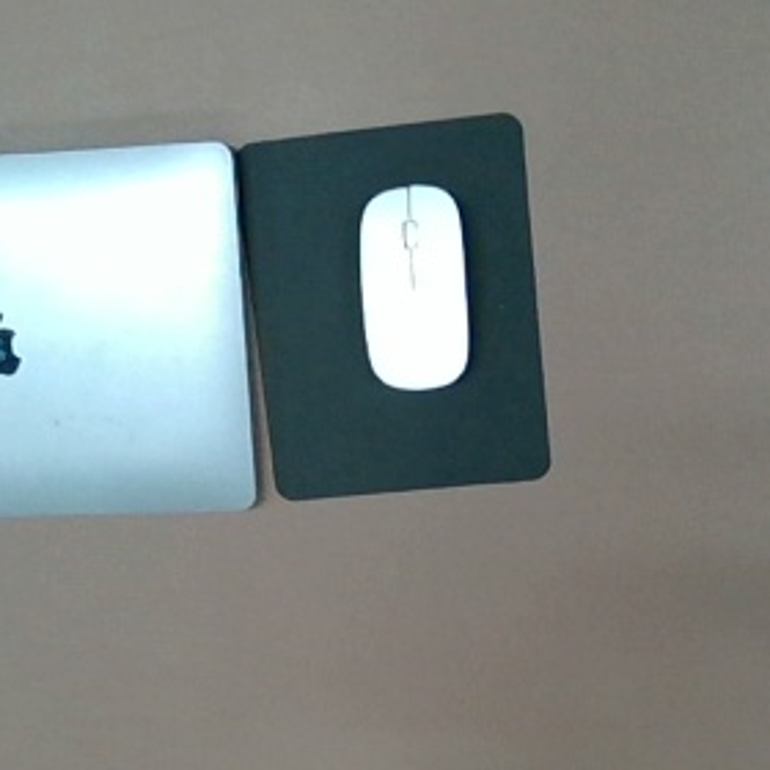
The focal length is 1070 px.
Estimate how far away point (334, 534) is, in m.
0.64
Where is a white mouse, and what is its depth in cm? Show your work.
Location: (411, 229)
Endpoints: (406, 188), (421, 388)
Size in the image = √((421 - 406)² + (388 - 188)²) = 201 px
Actual size ≈ 11.1 cm
Distance = focal length · actual size / size in the image = 1070 · 11.1 / 201 = 59.1 cm
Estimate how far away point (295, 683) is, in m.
0.66
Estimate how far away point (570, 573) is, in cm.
63.3
